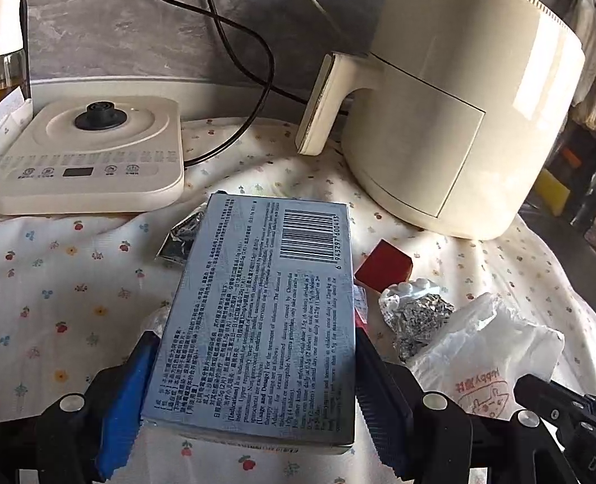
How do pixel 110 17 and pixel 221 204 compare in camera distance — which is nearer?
pixel 221 204

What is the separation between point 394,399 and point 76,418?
7.8 cm

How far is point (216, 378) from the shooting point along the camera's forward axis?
93 mm

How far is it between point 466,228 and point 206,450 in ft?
0.991

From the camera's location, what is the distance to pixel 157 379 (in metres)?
0.090

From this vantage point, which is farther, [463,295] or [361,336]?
[463,295]

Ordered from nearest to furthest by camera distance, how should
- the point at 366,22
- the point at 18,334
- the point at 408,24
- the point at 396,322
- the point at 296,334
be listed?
1. the point at 296,334
2. the point at 18,334
3. the point at 396,322
4. the point at 408,24
5. the point at 366,22

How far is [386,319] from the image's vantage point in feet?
0.724

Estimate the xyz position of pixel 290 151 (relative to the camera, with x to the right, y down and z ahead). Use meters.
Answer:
(-0.007, -0.099, 0.371)

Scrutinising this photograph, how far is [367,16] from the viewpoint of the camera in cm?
39.1

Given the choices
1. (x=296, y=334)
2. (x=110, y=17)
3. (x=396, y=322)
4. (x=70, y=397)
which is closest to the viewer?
(x=70, y=397)

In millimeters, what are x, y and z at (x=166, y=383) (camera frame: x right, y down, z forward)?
(-38, 42, 90)

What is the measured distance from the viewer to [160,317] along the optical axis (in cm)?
17.9

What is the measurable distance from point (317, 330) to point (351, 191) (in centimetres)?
24.1

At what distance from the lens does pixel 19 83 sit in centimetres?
26.3

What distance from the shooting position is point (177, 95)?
385 millimetres

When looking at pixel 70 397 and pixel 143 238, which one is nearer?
pixel 70 397

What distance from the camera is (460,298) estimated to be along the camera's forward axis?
0.869 feet

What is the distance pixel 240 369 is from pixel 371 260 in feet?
0.555

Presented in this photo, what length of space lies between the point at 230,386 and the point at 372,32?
475mm

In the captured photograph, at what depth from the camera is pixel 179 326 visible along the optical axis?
0.342 feet

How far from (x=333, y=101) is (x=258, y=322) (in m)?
0.262

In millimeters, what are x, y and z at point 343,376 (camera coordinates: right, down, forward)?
(15, 40, 98)
